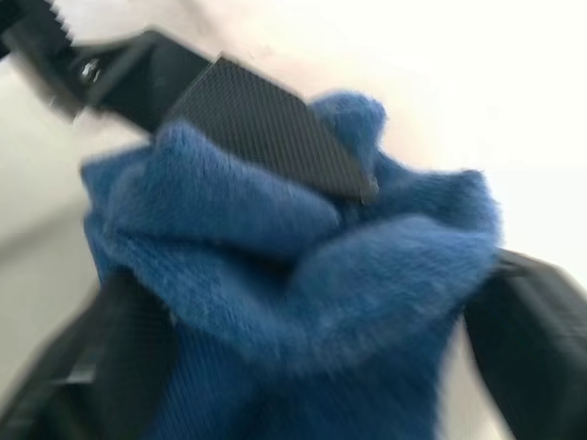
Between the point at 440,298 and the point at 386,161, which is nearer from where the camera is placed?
the point at 440,298

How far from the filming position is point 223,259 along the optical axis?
68 mm

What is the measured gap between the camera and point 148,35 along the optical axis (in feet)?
0.338

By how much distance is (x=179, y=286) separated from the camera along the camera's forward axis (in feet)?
0.205

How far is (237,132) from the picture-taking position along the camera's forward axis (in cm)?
7.7

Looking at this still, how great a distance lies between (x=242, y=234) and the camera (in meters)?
0.068

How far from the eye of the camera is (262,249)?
0.070 meters

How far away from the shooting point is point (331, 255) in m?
0.068

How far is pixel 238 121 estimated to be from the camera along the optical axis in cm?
7.9

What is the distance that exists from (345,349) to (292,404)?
2.3 centimetres

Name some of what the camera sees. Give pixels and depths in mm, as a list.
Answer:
- sock wad (287, 306): 66 mm

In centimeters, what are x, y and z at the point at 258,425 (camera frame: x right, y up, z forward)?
(-0.7, -4.2, 7.9)

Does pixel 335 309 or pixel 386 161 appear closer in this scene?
pixel 335 309

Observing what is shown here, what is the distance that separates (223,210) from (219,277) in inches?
0.45

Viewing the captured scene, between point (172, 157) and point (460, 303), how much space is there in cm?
6.2

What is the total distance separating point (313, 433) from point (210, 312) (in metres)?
0.034

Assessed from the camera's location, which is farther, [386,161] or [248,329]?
[386,161]

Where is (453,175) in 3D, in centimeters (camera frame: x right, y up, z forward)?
(3.3, 0.9, 8.1)
